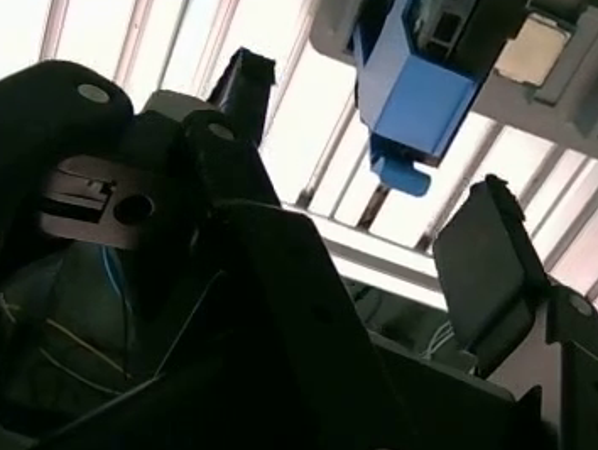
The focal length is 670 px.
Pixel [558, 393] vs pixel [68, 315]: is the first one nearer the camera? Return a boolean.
True
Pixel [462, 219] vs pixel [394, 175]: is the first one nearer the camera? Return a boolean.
True
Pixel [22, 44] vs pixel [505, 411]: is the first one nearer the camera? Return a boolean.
False
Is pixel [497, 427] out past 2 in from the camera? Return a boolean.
True
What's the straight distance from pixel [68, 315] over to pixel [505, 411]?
60.9 in
